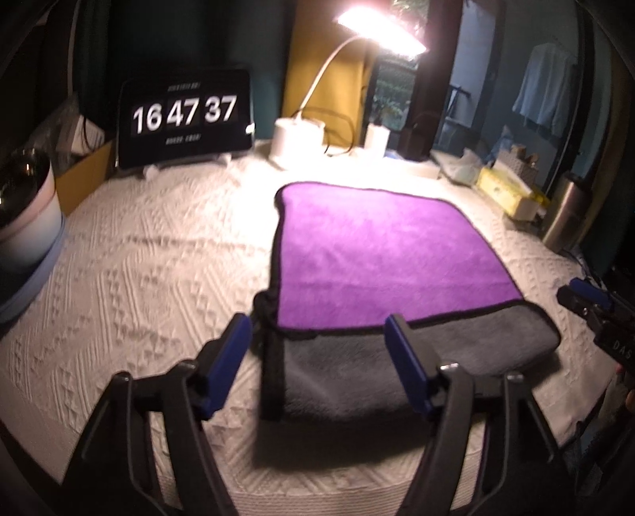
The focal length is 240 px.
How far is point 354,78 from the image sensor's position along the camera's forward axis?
0.35 m

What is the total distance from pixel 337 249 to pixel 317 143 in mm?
253

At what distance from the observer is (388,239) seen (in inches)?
10.54

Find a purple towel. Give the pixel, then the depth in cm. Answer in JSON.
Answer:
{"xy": [381, 254], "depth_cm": 24.6}

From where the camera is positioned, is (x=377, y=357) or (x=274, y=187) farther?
(x=274, y=187)

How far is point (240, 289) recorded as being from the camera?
19.5 centimetres

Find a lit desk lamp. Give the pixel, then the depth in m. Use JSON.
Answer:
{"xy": [298, 135], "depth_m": 0.369}

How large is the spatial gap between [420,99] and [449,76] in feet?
0.38

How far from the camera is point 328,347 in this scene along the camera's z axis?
0.15 metres

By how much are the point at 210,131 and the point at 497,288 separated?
48.6 centimetres

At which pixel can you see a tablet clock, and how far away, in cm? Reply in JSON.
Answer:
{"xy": [185, 119], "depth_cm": 32.4}

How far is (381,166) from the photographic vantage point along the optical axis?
0.43 metres

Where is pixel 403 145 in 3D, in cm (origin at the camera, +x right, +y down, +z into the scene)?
(17.8, -22.6, 44.1)

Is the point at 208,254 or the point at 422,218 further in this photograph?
the point at 422,218

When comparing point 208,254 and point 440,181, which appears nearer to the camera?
point 208,254

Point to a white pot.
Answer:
[24, 214]

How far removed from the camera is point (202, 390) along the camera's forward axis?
0.212 feet

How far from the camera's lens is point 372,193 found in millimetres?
349

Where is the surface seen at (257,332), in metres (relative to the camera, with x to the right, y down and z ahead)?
(-0.043, 0.055, 0.168)

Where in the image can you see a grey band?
(344, 370)

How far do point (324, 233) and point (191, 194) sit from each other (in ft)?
0.62

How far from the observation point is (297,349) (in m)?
0.15
